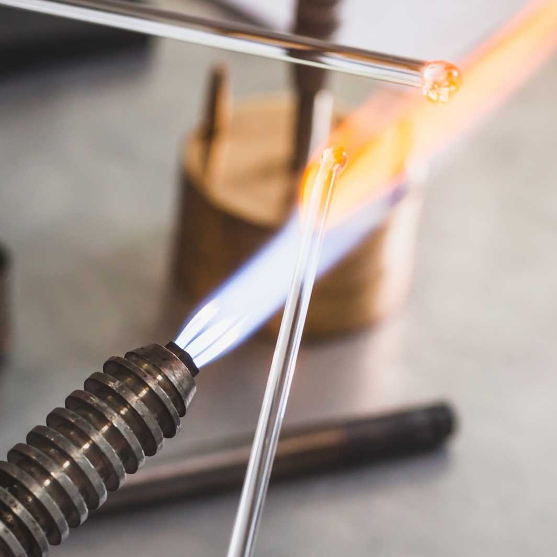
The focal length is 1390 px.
(1) how far away is the point at (173, 396) from the metal rod on table at (290, 455)
Report lengths in mm.
Solution: ~204 mm.
(2) Verify: the metal rod on table at (290, 455) has smaller depth from the camera than the molten glass tip at (440, 80).
Solution: Nope.
(3) Give the depth of the point at (173, 396) relative to the camera. Report lengths in mm.
Solution: ~315 mm.
